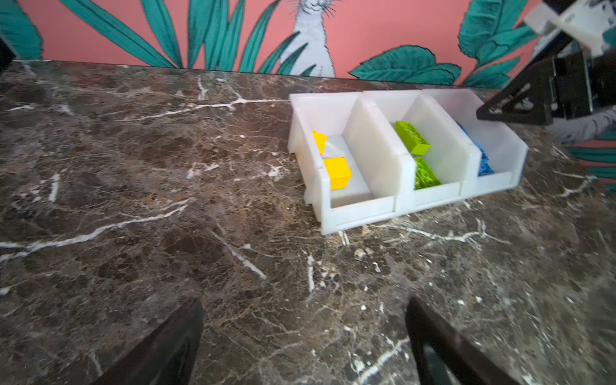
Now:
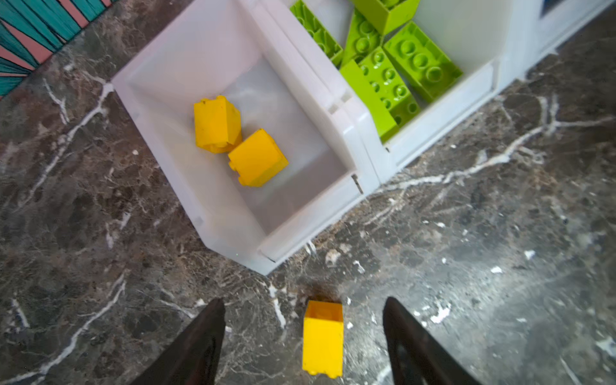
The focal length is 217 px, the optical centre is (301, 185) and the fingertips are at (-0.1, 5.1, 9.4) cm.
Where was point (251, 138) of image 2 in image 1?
[337, 159]
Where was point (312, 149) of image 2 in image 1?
[359, 188]
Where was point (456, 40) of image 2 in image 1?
[442, 170]
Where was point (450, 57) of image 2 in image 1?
[437, 178]
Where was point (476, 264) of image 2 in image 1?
[449, 293]
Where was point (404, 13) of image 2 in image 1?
[421, 149]
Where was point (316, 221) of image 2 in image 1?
[367, 213]
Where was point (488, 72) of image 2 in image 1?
[457, 185]
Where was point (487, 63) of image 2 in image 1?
[457, 182]
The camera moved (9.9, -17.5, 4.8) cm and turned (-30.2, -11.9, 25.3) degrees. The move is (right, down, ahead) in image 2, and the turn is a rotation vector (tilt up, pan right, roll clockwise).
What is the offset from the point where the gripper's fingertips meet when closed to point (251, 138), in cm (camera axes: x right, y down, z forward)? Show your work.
Match in image 1: (337, 159)
Lens distortion: small
Corrected for the turn = (337, 159) rotated by (30.2, 11.9, -25.3) degrees = (351, -13)
Parallax in y = -13 - 138 = -151 px
Pixels from centre = -13 - 185 = -198 px
Depth = (focal length · move down - pixels from centre · move ahead) / parallax = (217 · (-17.5) - (-198) · 4.8) / (-151) = (-3797.5 - (-950.4)) / (-151) = -2847.1 / (-151) = 18.9 cm
Right of the camera ≈ -4.4 cm
Down from the camera ≈ -3.8 cm
From the fingertips = (right, down, depth) - fingertips = (-4.4, -3.8, 18.9) - (-0.1, 5.1, 9.4) = (-4.3, -8.9, 9.5) cm
Between the fingers? no
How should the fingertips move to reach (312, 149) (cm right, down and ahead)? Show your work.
Match in image 1: (359, 188)
Lens distortion: small
Corrected for the turn = (359, 188) rotated by (30.2, 11.9, -25.3) degrees = (392, 13)
Parallax in y = 13 - 149 = -136 px
Pixels from centre = 13 - 185 = -172 px
Depth = (focal length · move down - pixels from centre · move ahead) / parallax = (217 · (-17.5) - (-172) · 4.8) / (-136) = (-3797.5 - (-825.6)) / (-136) = -2971.9 / (-136) = 21.9 cm
Right of the camera ≈ 1.1 cm
Down from the camera ≈ -3.3 cm
From the fingertips = (right, down, depth) - fingertips = (1.1, -3.3, 21.9) - (-0.1, 5.1, 9.4) = (1.2, -8.4, 12.5) cm
Between the fingers? no
